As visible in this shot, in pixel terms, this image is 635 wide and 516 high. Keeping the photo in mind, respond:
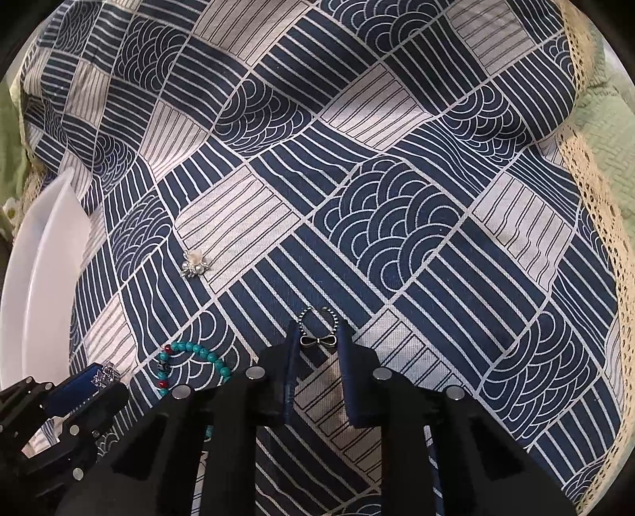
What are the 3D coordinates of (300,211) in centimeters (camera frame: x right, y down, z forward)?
(-1.0, -3.5, 15.7)

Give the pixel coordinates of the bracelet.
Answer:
(195,363)

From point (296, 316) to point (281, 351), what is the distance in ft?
0.13

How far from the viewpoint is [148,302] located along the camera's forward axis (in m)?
0.15

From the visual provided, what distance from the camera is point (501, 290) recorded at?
0.364 ft

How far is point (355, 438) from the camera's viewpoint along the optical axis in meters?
0.10

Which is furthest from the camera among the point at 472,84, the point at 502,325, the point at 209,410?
the point at 472,84

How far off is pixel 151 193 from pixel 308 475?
0.841 feet

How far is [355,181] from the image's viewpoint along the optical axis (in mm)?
156

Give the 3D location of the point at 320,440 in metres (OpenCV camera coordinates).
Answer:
(0.002, 0.093, 0.105)

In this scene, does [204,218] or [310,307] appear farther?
[204,218]

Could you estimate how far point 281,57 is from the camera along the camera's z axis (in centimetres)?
14.0

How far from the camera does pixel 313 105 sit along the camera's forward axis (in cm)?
17.7

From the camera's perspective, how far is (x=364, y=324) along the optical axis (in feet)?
0.41

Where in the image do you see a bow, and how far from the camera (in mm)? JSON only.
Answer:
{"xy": [318, 332], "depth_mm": 128}

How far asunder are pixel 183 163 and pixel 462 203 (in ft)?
0.77

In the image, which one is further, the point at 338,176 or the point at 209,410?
the point at 338,176

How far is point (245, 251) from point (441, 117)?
0.642 ft

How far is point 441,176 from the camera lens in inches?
5.32
